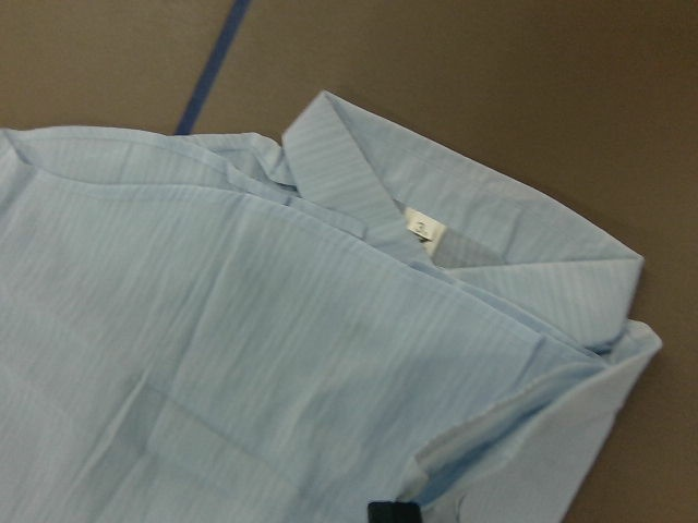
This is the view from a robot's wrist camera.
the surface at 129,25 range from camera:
0.323 meters
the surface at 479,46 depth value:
0.292 meters
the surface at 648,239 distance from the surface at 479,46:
0.145 meters
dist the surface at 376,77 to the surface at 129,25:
0.165 meters
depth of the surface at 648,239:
0.281 meters
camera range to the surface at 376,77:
0.300 meters
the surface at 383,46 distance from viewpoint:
0.300 meters
